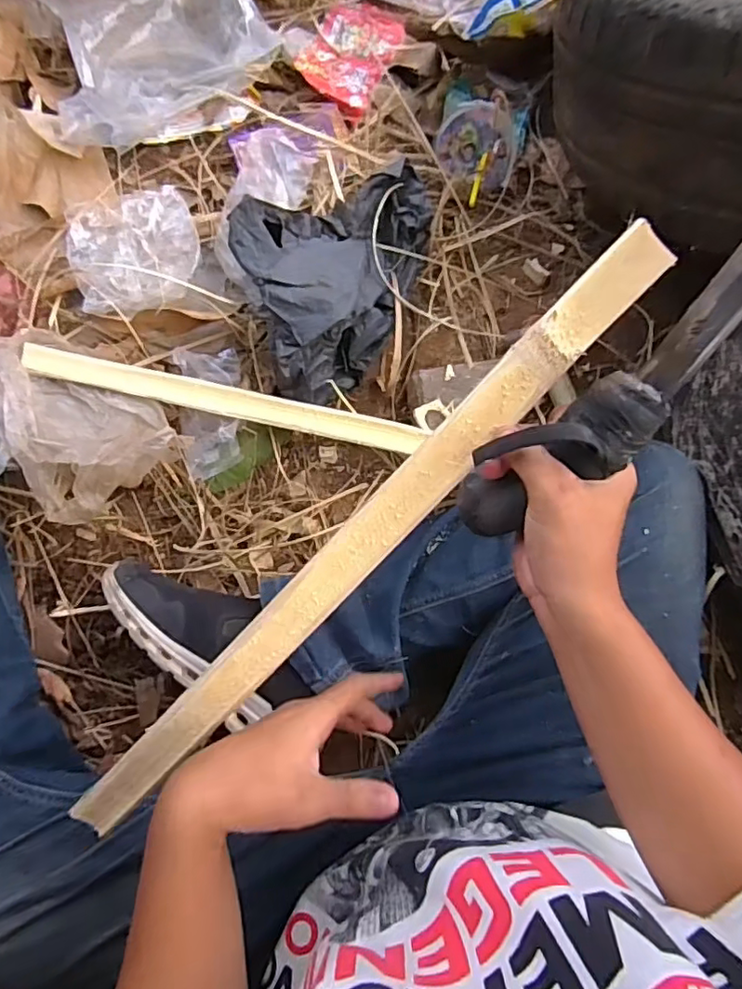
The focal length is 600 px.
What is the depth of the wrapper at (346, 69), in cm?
71.5
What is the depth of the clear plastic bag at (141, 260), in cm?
62.5
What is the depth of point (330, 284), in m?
0.58
